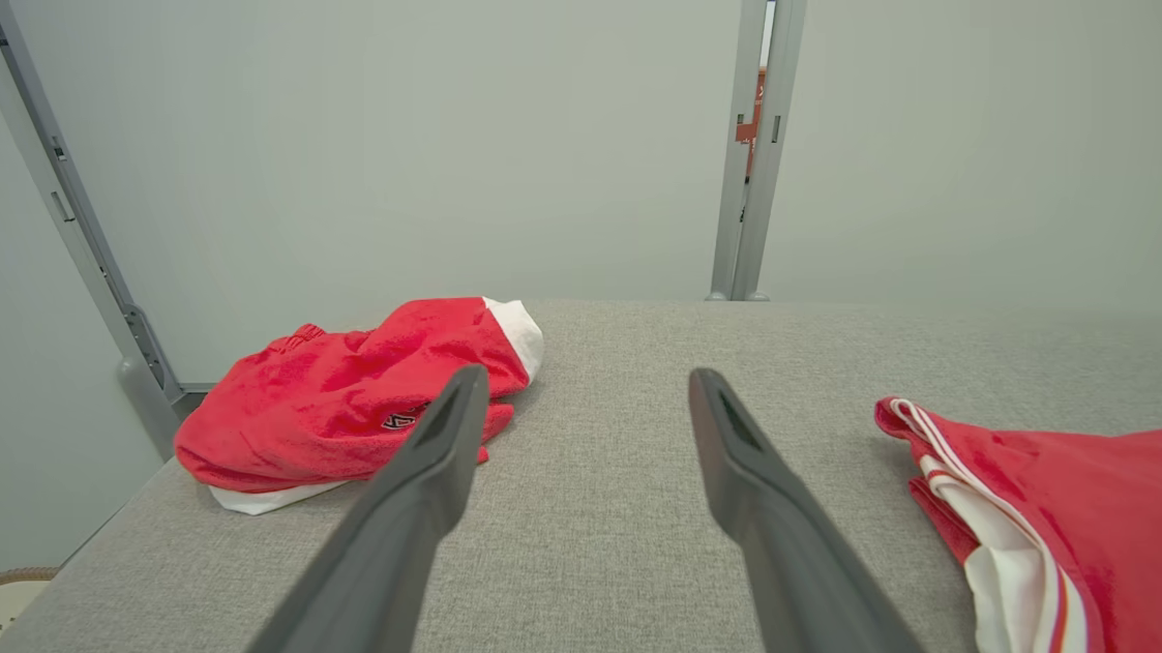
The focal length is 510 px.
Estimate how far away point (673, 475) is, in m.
0.273
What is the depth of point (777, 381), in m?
0.345
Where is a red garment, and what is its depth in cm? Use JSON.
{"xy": [303, 420], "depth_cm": 25.5}
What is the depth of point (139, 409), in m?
0.652
